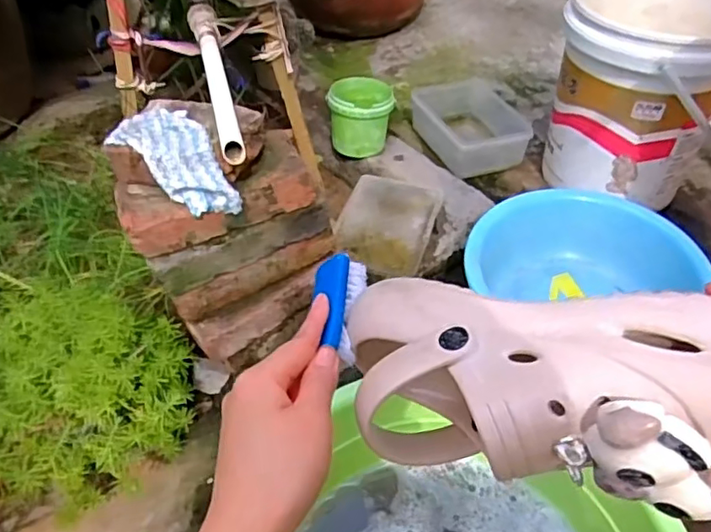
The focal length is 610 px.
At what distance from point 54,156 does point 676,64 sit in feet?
3.84

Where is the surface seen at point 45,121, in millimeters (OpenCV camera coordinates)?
(-691, -322, 1354)

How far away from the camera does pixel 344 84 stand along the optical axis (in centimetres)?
125.5

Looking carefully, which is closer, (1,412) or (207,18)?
(1,412)

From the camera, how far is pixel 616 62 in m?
1.01

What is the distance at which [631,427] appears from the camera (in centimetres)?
25.1

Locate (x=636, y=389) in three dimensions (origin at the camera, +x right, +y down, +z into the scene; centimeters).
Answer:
(12.2, 5.4, 26.5)

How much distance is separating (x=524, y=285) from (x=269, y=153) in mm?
554

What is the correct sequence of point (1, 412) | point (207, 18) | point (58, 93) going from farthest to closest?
1. point (58, 93)
2. point (207, 18)
3. point (1, 412)

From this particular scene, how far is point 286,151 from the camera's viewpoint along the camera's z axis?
2.572 feet

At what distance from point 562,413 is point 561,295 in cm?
85.1

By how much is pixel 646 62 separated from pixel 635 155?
20.0cm

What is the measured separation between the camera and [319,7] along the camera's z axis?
159.8cm

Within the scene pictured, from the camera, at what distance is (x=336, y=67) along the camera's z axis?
5.519ft

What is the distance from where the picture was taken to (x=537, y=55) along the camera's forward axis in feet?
5.72

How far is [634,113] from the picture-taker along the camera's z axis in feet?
3.43

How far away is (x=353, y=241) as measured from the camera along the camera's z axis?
3.569 ft

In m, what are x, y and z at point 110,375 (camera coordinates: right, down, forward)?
(-0.277, 0.125, 0.689)

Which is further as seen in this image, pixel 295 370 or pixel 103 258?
pixel 103 258

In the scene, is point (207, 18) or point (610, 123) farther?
point (610, 123)

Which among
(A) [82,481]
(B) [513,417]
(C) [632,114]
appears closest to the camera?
(B) [513,417]

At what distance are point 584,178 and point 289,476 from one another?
1065 millimetres

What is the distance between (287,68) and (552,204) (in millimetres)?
510
